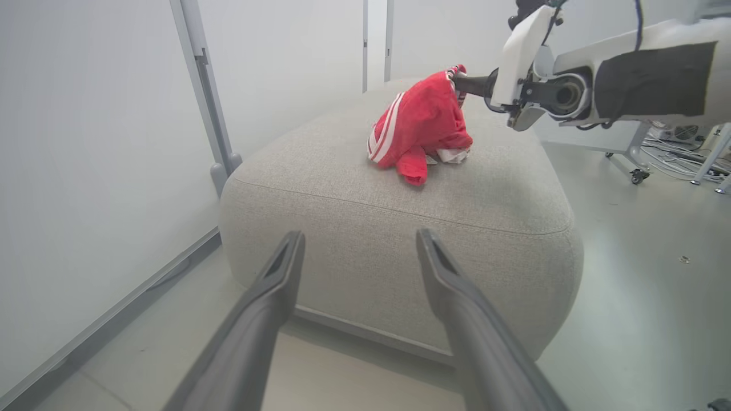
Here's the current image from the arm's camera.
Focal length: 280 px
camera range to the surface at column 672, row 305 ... 25.9 in
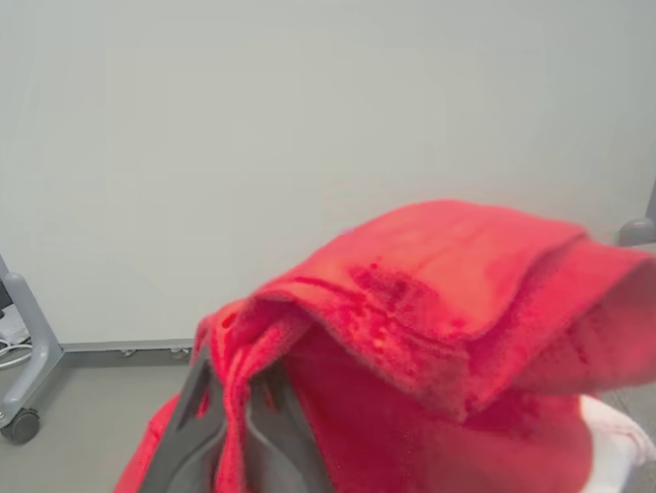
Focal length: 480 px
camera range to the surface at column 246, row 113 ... 25.2 in
